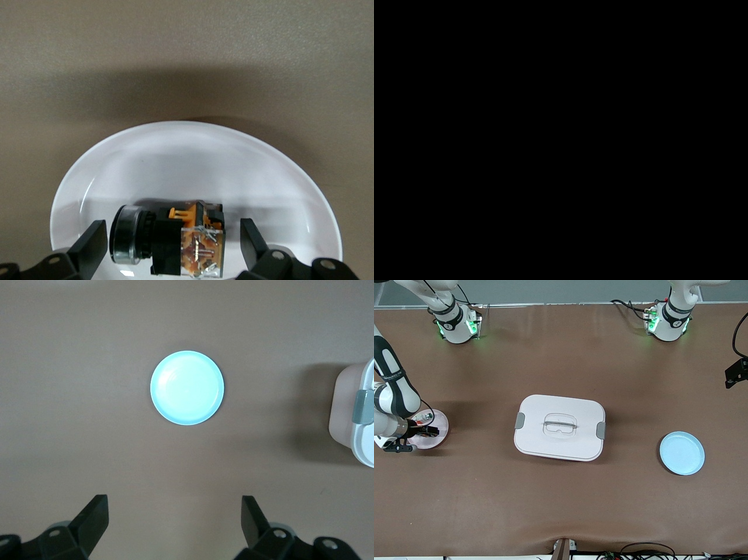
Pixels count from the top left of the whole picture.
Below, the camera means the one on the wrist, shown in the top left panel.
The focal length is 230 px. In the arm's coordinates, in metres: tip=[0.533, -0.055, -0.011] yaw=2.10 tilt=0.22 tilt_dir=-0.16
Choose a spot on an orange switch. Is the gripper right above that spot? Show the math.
Orange switch: pixel (176, 241)
Where the gripper would land: (173, 223)
Gap right in the image ≈ 0.009 m
Gap up in the image ≈ 0.011 m, after correcting for the viewing angle (in raw pixels, the point is below the landing spot)
Image right, in the arm's axes = (cos(yaw), sin(yaw)) = (cos(2.10), sin(2.10)) = (-0.505, 0.863)
Image up, in the arm's axes = (-sin(yaw), cos(yaw)) = (-0.863, -0.505)
Move = gap right × image right + gap up × image up = 0.009 × (-0.505, 0.863) + 0.011 × (-0.863, -0.505) = (-0.014, 0.002) m
New position = tip + move = (0.533, -0.055) + (-0.014, 0.002) = (0.519, -0.053) m
Distance to move = √((-0.014)² + 0.002²) = 0.014 m
Lined up (within 0.02 m)? 0.014 < 0.02, so yes
